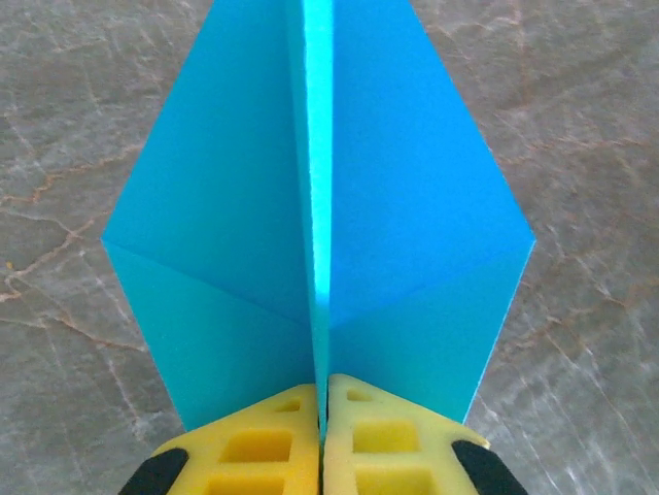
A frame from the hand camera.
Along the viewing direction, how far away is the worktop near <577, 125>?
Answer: 0.150 meters
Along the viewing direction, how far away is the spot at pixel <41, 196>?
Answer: 0.107 meters
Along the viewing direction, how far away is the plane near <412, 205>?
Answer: 0.076 meters
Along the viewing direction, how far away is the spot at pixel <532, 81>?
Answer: 0.147 meters
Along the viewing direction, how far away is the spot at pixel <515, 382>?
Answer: 0.134 meters
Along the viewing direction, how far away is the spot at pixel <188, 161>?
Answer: 0.074 meters
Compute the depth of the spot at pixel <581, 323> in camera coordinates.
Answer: 0.142 meters
